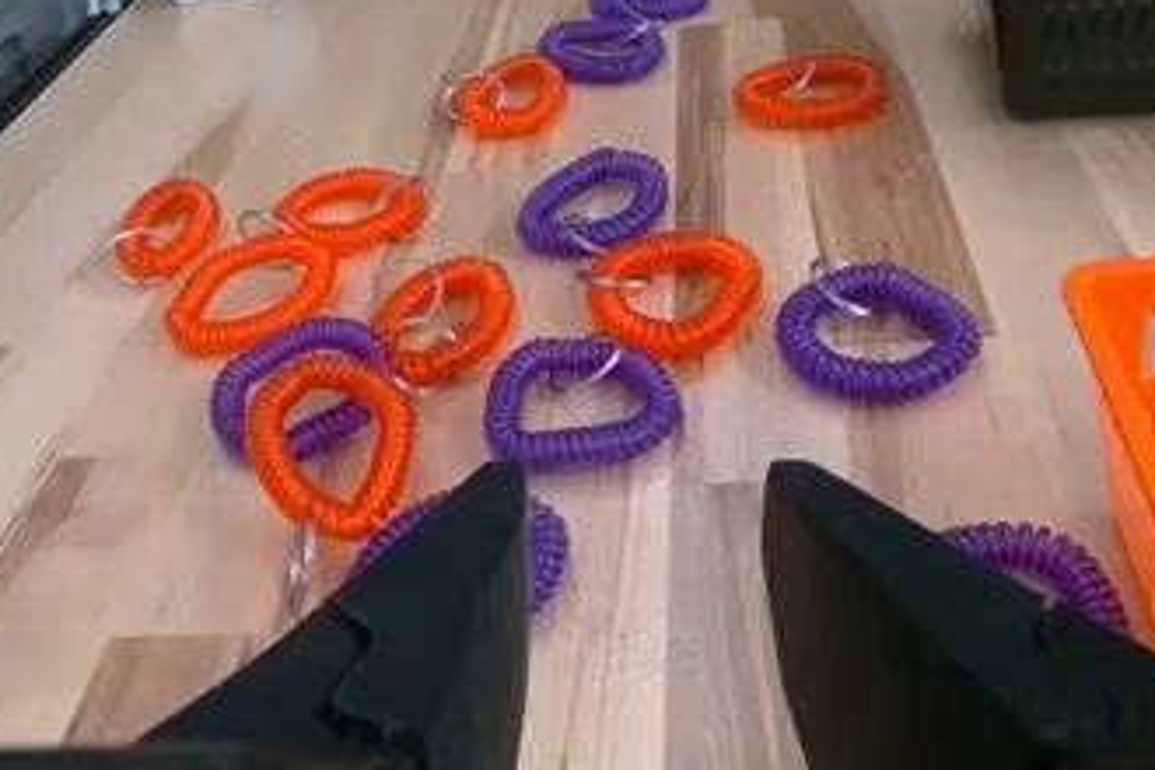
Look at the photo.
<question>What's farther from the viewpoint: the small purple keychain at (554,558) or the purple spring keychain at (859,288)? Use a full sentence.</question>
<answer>From the camera's viewpoint, the farther of the small purple keychain at (554,558) and the purple spring keychain at (859,288) is the purple spring keychain.</answer>
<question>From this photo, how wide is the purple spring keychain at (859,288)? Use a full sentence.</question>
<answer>The span of the purple spring keychain at (859,288) from edge to edge is 0.052 m.</answer>
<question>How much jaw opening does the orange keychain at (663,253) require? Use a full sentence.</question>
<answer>The span of the orange keychain at (663,253) from edge to edge is 0.049 m.</answer>
